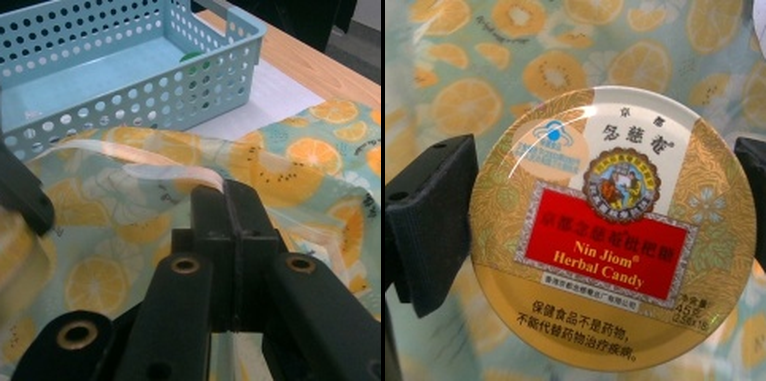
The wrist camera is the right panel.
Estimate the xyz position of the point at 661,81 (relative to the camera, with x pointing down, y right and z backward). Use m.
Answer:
(-0.085, 0.067, -0.267)

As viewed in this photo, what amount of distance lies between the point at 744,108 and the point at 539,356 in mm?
211

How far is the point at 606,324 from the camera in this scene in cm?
7.7

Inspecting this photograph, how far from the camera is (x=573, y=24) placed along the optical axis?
0.288m

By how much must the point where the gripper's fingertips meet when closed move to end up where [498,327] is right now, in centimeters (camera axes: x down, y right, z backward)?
(7.9, -4.8, -7.8)

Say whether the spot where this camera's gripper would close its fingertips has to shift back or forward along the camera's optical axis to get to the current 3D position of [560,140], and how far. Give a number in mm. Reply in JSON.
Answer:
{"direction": "back", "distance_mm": 31}

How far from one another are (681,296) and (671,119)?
0.127 ft

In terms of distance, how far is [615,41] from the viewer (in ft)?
0.921

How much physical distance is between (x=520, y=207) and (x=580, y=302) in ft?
0.083

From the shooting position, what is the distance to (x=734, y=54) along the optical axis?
0.768ft

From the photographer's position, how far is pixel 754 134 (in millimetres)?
249

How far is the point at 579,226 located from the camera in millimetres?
77

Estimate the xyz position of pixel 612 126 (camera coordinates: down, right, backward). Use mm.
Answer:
(-14, 8, -76)

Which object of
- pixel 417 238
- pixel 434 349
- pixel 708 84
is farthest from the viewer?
pixel 708 84

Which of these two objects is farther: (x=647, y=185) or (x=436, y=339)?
(x=436, y=339)

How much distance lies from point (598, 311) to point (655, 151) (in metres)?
0.038

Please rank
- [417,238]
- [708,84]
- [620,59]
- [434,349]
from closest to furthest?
[417,238] < [434,349] < [708,84] < [620,59]

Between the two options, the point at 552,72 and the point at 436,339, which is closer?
the point at 436,339

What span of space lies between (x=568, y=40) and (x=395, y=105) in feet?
0.464

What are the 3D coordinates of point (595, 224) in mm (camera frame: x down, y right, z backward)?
(8, 4, -76)

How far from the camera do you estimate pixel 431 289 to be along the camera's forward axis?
0.072 m

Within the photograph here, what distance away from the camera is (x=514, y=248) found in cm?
7.9

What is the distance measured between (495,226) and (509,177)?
0.012 meters

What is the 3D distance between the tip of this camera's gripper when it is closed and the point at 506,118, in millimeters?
151

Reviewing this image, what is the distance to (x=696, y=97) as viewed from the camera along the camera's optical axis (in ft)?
0.825

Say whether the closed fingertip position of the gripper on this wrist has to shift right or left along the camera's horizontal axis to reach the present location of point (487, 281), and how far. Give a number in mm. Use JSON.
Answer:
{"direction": "left", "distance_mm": 27}

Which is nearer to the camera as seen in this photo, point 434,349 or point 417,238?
point 417,238
